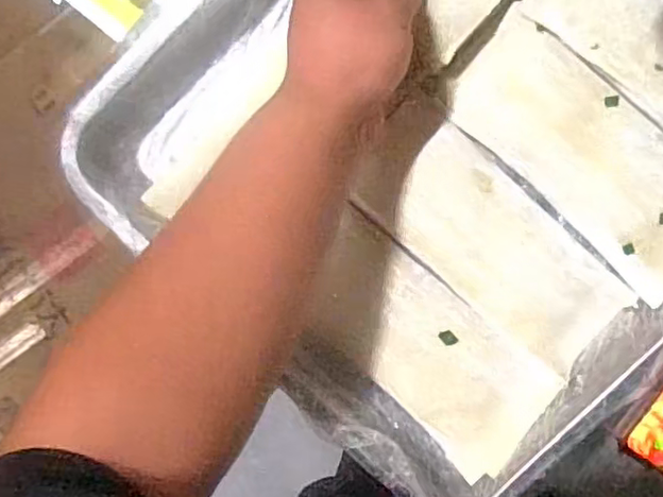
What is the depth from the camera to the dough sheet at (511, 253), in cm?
45.0
